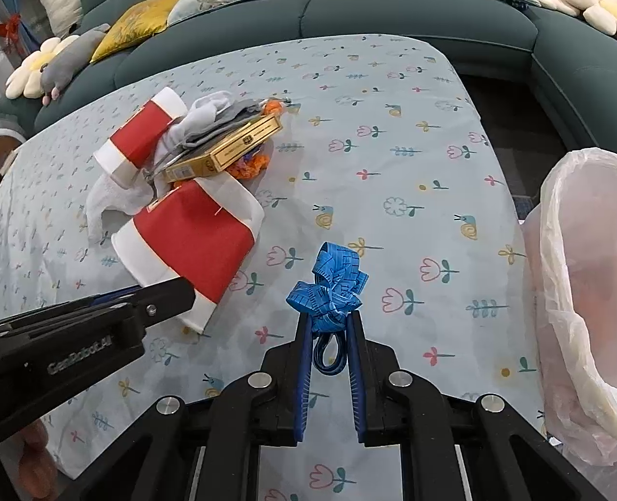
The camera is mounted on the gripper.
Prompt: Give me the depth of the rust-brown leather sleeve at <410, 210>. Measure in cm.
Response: I'd need a view that shows the rust-brown leather sleeve, and this one doesn't.

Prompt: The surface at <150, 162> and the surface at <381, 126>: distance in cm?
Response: I'd say 19.8 centimeters.

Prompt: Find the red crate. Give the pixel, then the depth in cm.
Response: I don't see the red crate anywhere in the frame.

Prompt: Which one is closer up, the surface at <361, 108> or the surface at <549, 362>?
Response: The surface at <549, 362> is the nearer one.

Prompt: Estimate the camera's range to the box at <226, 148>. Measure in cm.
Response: I'd estimate 15.9 centimeters.

